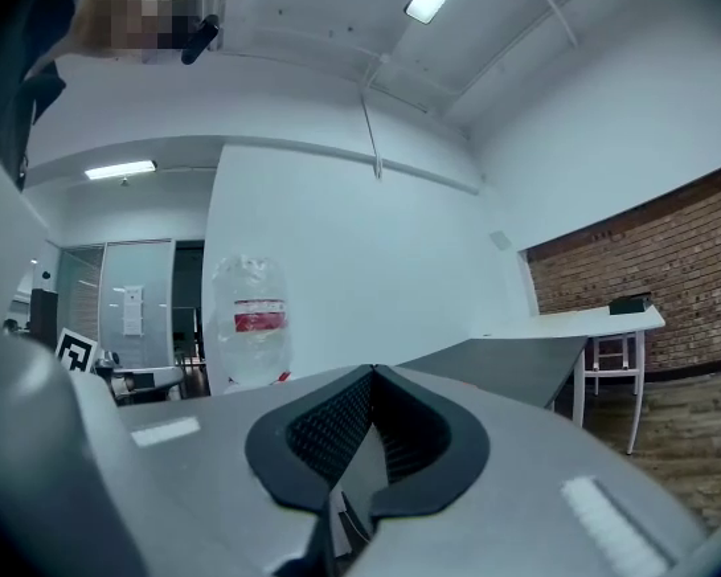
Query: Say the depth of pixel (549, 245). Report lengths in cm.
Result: 133.2 cm
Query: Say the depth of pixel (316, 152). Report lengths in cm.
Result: 109.3 cm
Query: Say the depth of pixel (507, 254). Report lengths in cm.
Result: 159.4 cm
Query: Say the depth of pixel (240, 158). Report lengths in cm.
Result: 90.9 cm
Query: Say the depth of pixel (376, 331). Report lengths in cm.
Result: 107.0 cm
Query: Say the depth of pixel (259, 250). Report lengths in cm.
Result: 90.0 cm
